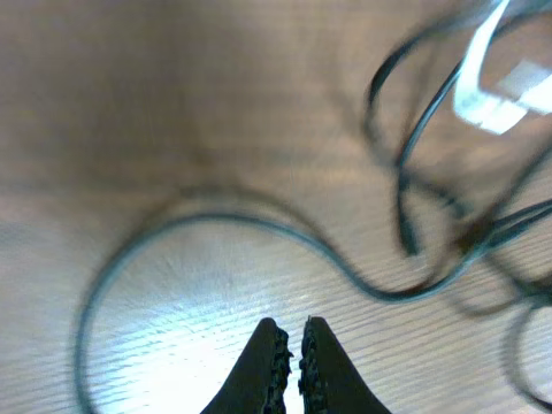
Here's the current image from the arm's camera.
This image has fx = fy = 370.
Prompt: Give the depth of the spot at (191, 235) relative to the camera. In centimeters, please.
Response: Maybe 17.6 centimeters.

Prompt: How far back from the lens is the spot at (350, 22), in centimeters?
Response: It's 20.2 centimeters away.

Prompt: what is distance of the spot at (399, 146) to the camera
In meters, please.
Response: Roughly 0.209 meters from the viewpoint.

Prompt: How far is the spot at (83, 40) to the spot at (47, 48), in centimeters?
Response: Roughly 1.5 centimeters in a straight line.

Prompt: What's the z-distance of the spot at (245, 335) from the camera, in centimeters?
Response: That's 18.2 centimeters.

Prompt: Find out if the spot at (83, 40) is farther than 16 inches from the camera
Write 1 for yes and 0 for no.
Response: 0

